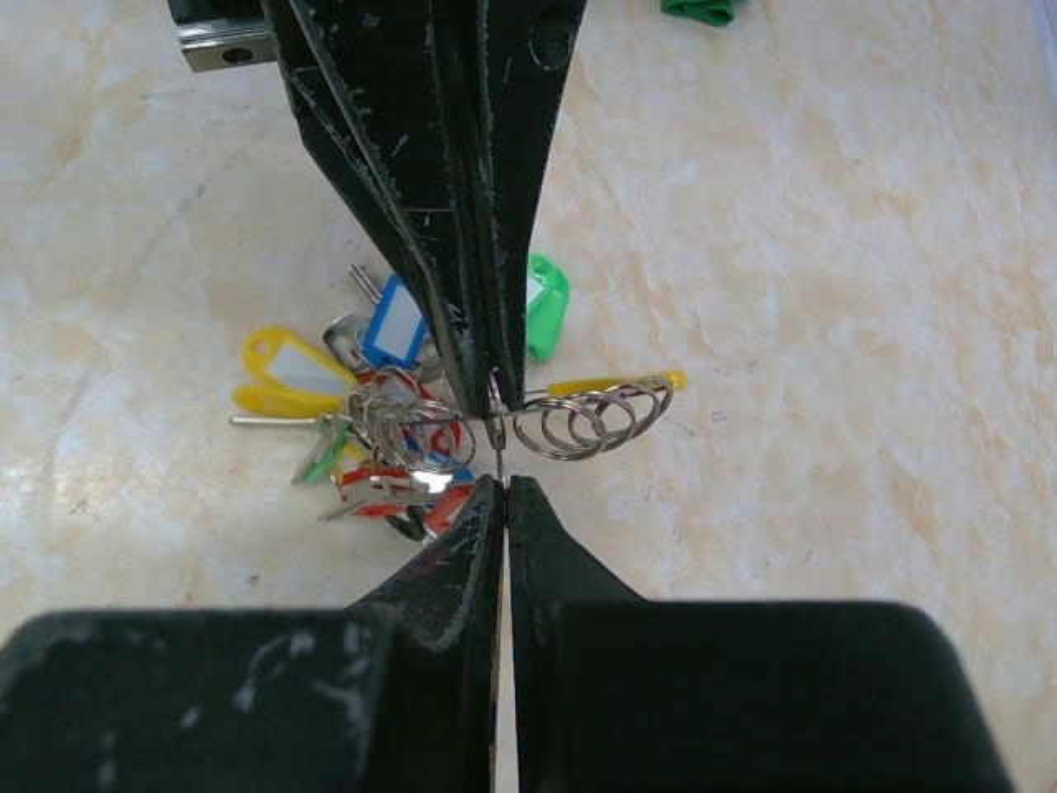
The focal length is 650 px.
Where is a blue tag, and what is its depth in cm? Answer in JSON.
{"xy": [393, 337], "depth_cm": 26.5}
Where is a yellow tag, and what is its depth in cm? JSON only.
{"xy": [284, 362], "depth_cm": 25.2}
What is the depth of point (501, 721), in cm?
8.9
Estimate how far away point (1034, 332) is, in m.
0.468
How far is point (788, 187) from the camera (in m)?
0.387
